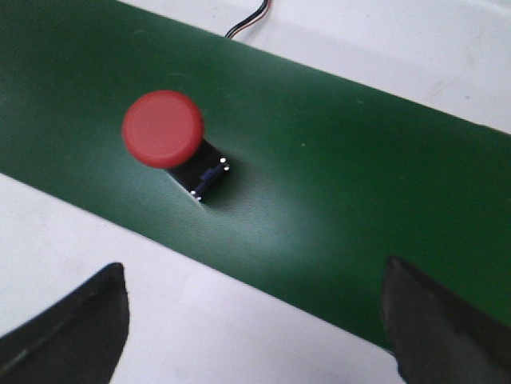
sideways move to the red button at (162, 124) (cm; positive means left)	+4.2
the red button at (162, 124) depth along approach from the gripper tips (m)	0.069
